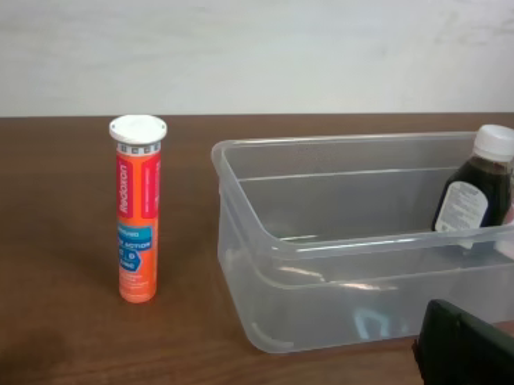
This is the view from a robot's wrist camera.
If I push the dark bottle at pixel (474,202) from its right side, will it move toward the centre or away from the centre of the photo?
Toward the centre.
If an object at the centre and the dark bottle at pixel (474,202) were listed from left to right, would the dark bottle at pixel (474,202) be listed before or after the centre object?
After.
